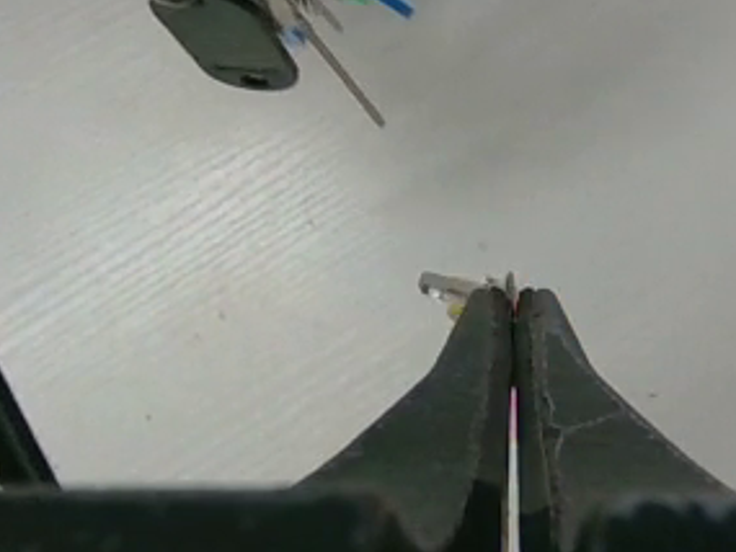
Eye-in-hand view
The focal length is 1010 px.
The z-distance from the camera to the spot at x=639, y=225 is 31 cm.
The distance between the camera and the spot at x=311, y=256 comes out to 33 cm.
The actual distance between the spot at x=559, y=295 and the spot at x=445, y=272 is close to 4 cm.
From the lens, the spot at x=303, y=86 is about 33 cm away.
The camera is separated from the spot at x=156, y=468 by 33 cm.
